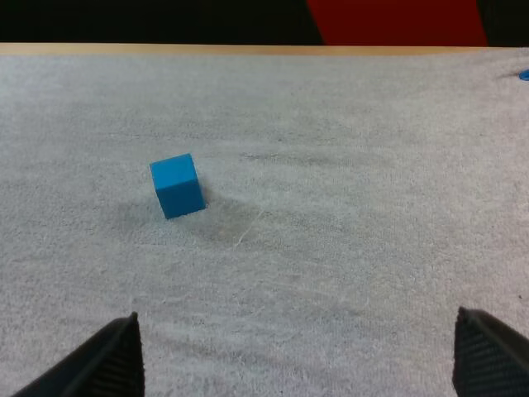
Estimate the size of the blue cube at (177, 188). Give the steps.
True size ≈ 5.6 cm
Edges: (169, 158), (185, 214)
Size in the image = √((185 − 169)² + (214 − 158)²) = 58 px
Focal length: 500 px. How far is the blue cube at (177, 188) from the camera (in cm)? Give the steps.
Depth = focal length × true size ÷ size in the image = 500 × 5.6 ÷ 58 = 48.3 cm
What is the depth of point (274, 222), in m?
0.463
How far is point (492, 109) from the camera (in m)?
0.558
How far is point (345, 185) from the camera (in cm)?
49.1
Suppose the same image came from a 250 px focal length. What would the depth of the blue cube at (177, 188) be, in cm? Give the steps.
Depth = focal length × true size ÷ size in the image = 250 × 5.6 ÷ 58 = 24.1 cm
